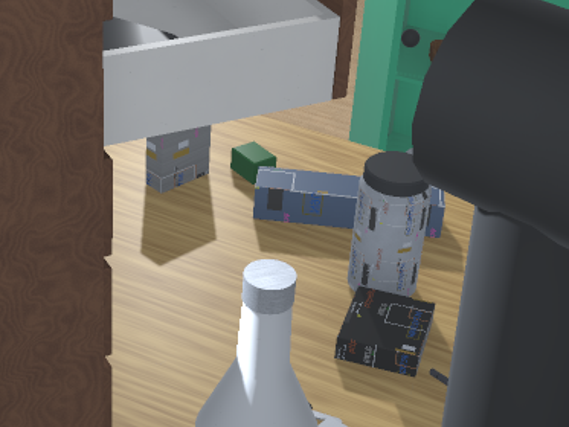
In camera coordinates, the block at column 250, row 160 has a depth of 1.347 meters.
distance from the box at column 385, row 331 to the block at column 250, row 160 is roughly 0.312 meters
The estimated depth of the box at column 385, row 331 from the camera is 1.113 meters.
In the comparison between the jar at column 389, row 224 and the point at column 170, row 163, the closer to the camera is the jar at column 389, row 224.
